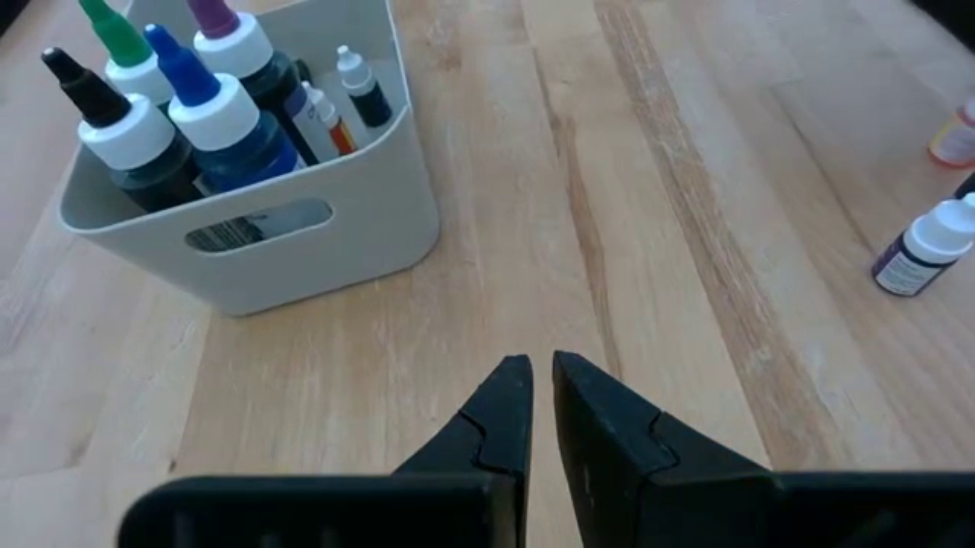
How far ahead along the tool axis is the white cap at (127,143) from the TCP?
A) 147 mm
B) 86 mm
B) 86 mm
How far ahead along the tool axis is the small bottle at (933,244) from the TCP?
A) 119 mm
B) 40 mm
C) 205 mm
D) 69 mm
D) 69 mm
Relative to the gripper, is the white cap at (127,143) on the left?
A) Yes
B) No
A) Yes
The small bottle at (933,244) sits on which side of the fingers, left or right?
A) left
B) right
B) right
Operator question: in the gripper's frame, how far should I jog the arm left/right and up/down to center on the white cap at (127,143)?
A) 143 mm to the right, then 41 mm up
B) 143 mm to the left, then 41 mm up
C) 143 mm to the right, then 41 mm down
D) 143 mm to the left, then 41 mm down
B) 143 mm to the left, then 41 mm up
